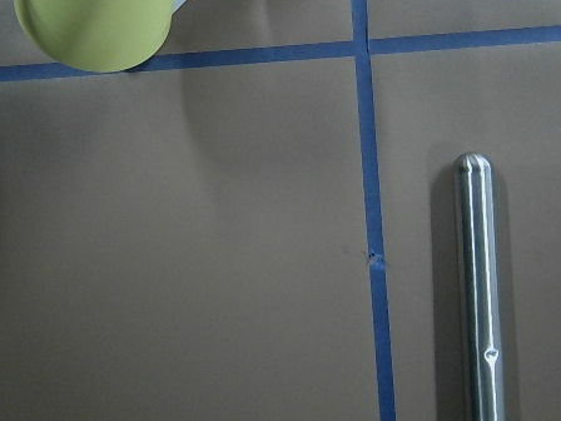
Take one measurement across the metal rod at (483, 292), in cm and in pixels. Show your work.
True size ~ 1.9 cm
Opposite edges: (463, 294), (497, 292)
Size in the image = sqrt((497 - 463)**2 + (294 - 292)**2) = 34 px
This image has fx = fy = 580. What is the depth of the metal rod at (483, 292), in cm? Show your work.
Distance = focal length * true size / size in the image = 580 * 1.9 / 34 = 32.4 cm
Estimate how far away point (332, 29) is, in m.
0.368
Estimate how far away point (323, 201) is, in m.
0.367
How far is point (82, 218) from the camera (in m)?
0.372
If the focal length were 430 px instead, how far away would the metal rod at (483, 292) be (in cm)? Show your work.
Distance = focal length * true size / size in the image = 430 * 1.9 / 34 = 24.0 cm
